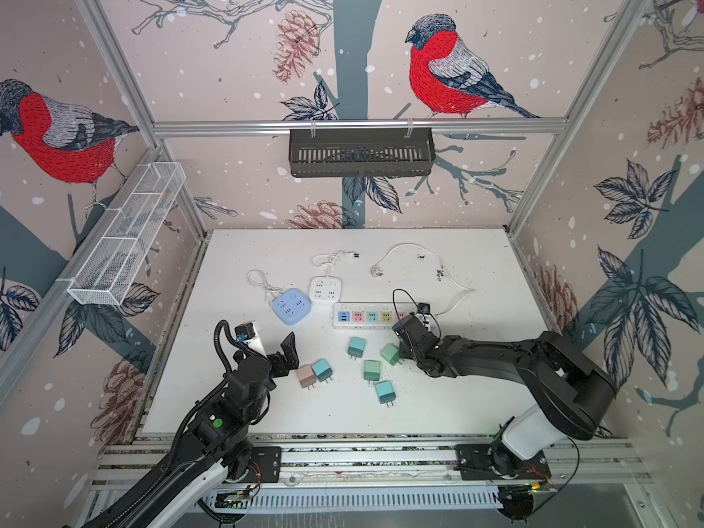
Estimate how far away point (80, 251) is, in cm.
69.7
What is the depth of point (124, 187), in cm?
84.4
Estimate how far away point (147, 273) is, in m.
0.97
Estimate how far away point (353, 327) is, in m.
0.96
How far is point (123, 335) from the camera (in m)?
0.85
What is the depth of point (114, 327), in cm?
82.1
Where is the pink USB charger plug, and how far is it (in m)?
(306, 376), 0.862 m
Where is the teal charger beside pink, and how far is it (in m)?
(322, 370), 0.874 m
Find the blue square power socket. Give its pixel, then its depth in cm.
(292, 305), 100.1 cm
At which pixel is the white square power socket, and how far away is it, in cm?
(322, 288), 103.9 cm
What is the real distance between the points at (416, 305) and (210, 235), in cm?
82.8
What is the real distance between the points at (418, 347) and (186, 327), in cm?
69.1
